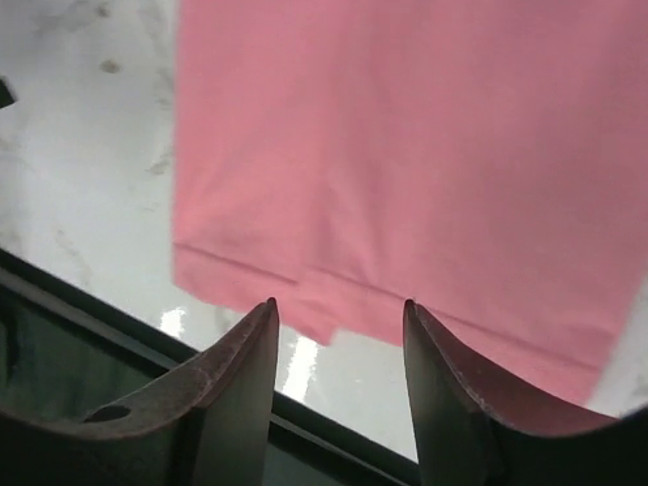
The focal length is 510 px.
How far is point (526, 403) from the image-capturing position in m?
0.07

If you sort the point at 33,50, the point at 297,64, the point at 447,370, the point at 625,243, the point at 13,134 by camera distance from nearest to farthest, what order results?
the point at 447,370 < the point at 625,243 < the point at 297,64 < the point at 33,50 < the point at 13,134

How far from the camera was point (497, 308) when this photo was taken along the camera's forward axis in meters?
0.21

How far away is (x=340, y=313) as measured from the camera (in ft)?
0.82

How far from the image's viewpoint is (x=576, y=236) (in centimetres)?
19.2

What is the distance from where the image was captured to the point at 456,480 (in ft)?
0.26

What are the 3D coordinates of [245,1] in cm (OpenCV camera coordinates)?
(-3.3, -10.2, 21.6)

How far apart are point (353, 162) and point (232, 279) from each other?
0.310 feet

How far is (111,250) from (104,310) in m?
0.04

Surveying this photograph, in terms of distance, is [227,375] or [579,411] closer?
[579,411]

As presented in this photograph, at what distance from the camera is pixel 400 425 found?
256mm

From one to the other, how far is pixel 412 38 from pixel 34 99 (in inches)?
8.36

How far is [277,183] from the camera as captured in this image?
0.785 ft

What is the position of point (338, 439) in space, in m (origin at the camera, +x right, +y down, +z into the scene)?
(0.008, 0.107, 0.277)

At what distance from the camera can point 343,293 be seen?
24.4 cm

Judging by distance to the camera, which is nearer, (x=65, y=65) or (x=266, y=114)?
(x=266, y=114)

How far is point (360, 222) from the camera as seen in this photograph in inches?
8.98

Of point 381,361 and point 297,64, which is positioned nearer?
point 297,64

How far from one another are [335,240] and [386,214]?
2.8 cm

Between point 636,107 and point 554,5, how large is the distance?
45 mm

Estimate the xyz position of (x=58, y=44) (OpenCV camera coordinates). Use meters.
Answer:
(-0.136, -0.102, 0.265)

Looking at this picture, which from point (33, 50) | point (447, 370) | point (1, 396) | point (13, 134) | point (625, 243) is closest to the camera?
point (447, 370)

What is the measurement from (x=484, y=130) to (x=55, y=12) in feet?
0.72
